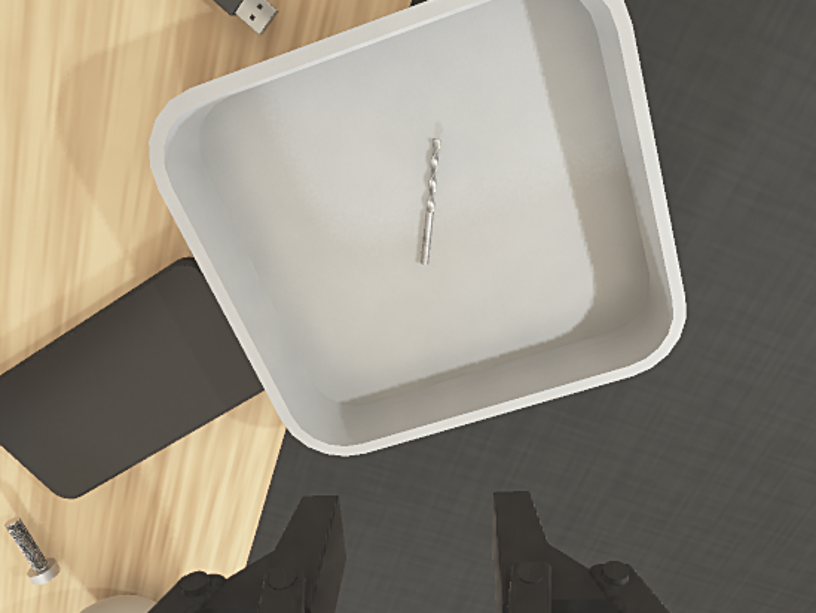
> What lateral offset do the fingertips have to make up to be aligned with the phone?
Left 160 millimeters.
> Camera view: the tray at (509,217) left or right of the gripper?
Right.
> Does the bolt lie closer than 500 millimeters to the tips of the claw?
Yes.
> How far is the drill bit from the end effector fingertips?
187 millimeters.
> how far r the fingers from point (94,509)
315 millimeters.
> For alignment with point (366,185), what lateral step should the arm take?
Left 32 millimeters.
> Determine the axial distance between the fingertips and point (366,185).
187 millimeters.
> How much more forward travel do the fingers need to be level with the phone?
183 millimeters.
